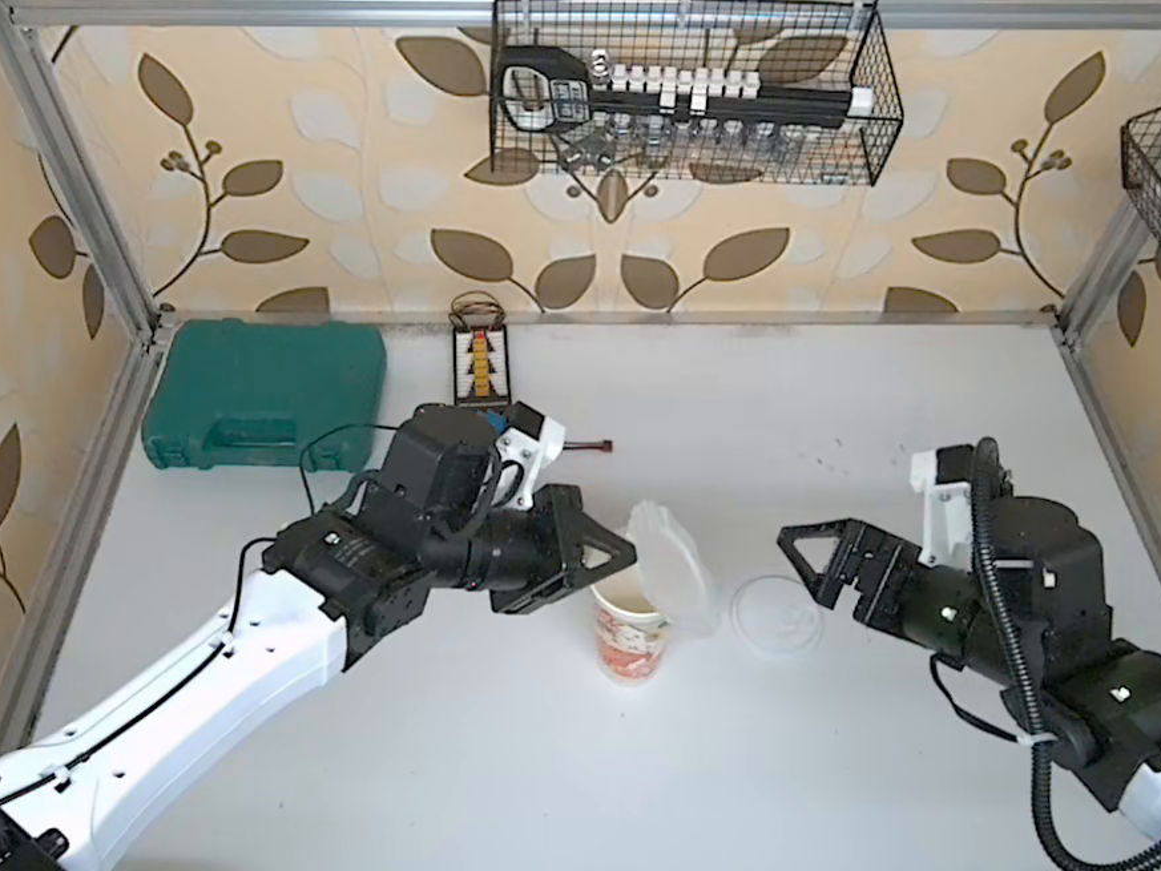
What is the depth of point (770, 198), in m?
1.15
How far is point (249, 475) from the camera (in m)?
1.08
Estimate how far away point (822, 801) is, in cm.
89.3
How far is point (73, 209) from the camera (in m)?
1.12
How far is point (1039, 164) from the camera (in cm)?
109.8
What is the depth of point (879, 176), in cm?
90.2
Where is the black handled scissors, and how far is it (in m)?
(556, 64), 0.817 m
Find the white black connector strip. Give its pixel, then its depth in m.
(644, 84), 0.831 m
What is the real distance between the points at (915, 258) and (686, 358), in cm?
30.4
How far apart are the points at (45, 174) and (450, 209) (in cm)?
44.3
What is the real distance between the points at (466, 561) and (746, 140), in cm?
49.4
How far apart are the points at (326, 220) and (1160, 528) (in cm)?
101.7
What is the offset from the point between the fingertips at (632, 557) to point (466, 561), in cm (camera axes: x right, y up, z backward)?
-11.9, 1.2, 10.4
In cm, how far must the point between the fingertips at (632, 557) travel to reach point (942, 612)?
22.2
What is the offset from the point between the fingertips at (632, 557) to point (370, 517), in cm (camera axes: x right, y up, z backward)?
-17.7, 4.4, 13.3
